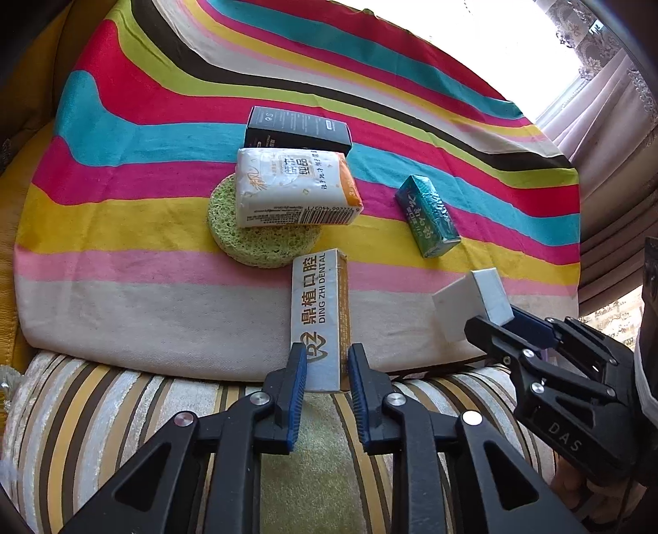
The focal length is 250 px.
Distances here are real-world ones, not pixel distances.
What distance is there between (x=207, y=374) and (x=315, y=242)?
0.104 metres

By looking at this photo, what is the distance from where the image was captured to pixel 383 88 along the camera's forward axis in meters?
0.373

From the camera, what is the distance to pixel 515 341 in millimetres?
110

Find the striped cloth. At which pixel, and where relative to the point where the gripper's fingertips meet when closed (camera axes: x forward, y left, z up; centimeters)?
[123,312], offset (-1.4, 12.0, 1.8)

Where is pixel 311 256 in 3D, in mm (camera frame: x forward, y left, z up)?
(148, 8, 16)

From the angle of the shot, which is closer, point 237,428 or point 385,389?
point 237,428

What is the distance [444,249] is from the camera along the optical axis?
198 mm

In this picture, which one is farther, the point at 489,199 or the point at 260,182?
the point at 489,199

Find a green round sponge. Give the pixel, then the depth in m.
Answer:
(255,242), 0.146 m

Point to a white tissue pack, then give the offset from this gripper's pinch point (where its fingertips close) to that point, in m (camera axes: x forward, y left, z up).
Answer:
(294,187), offset (0.004, 0.016, 0.089)

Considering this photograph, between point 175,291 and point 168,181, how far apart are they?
9.4 centimetres

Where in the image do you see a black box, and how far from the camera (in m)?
[298, 130], 0.165 m

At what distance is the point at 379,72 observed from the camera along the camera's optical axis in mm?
380

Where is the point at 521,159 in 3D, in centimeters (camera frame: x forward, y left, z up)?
(37.9, -43.2, 27.3)

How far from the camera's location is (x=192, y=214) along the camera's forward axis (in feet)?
0.508

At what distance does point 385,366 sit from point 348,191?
115 millimetres

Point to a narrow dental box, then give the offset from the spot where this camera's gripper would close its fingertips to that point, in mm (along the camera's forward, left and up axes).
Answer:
(319, 312), offset (0, 2, 20)

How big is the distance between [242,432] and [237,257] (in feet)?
0.357

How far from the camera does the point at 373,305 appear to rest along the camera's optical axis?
173mm

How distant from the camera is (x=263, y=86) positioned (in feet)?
0.828

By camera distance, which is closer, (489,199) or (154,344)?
(154,344)

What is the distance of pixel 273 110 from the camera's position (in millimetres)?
168
